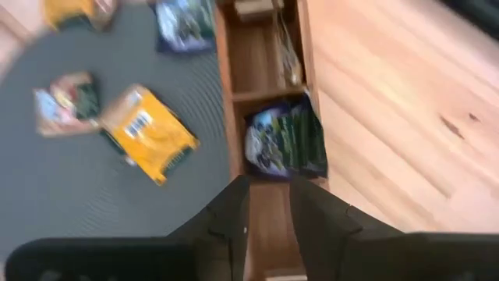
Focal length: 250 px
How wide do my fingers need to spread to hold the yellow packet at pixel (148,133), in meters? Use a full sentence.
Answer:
To grasp the yellow packet at pixel (148,133), the gripper must open about 0.066 m.
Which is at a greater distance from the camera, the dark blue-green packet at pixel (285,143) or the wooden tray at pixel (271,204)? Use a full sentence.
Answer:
Between the dark blue-green packet at pixel (285,143) and the wooden tray at pixel (271,204), the greater distance from the camera belongs to the wooden tray.
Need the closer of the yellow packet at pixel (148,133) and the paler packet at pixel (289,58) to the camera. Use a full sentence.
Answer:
Comparing how far the yellow packet at pixel (148,133) and the paler packet at pixel (289,58) are from the camera, the nearer is the paler packet.
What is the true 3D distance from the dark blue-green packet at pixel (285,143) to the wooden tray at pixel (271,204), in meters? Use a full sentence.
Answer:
Measured point to point, the dark blue-green packet at pixel (285,143) and the wooden tray at pixel (271,204) are 0.066 m apart.
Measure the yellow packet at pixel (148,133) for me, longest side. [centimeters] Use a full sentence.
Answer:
The length of the yellow packet at pixel (148,133) is about 9.3 cm.
